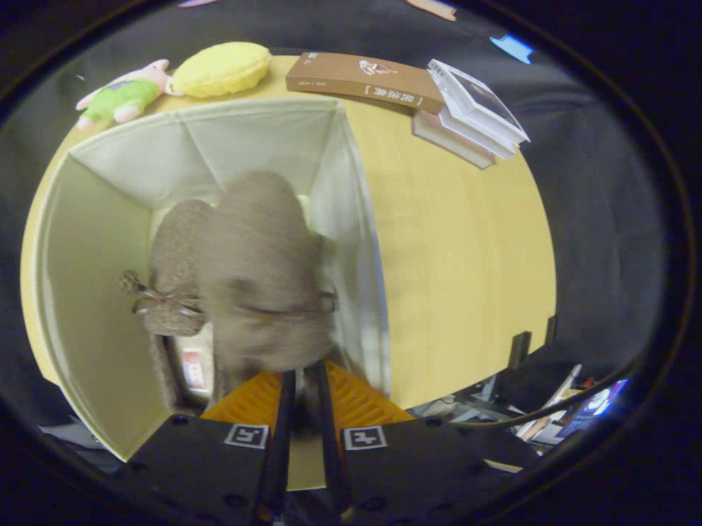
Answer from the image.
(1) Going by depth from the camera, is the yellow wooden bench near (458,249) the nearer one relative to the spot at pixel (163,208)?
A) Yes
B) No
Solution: B
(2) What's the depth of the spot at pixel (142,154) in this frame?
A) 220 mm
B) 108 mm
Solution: B
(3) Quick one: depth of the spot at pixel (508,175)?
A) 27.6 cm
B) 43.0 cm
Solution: B
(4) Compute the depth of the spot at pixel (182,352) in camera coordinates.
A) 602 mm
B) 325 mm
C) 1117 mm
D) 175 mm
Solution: D
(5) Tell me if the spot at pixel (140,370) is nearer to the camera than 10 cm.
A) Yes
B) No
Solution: B
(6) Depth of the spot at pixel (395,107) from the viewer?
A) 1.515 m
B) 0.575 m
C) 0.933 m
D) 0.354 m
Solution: D
